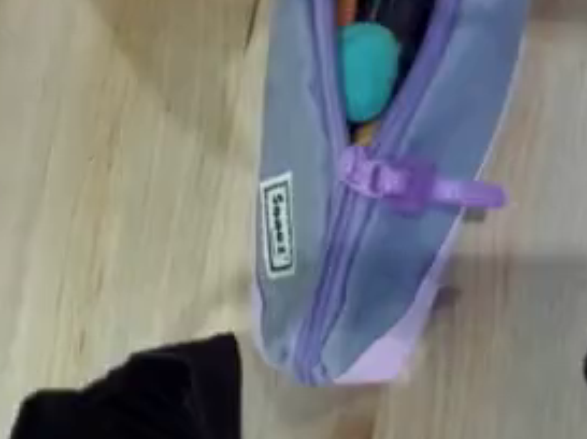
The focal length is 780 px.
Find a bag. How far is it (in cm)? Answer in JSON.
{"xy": [364, 203], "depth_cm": 25.9}
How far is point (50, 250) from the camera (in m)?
0.392
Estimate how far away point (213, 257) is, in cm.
37.2
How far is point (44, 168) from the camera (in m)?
0.396
